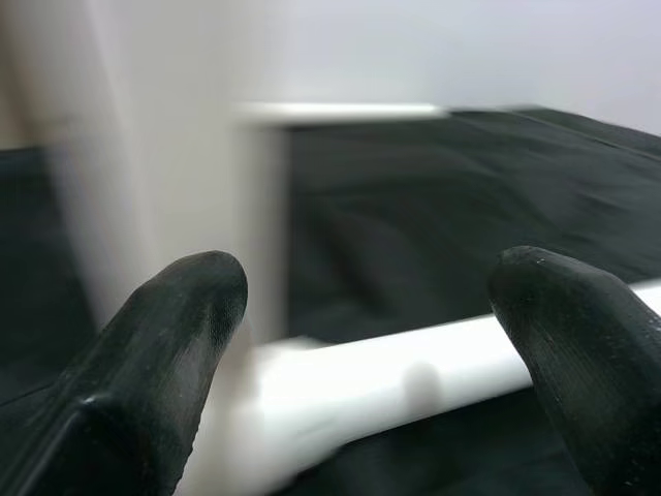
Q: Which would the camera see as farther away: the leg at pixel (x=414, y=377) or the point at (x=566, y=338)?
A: The leg at pixel (x=414, y=377)
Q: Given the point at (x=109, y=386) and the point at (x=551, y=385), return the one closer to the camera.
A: The point at (x=109, y=386)
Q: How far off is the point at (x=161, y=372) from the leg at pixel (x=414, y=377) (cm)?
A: 11.8 cm
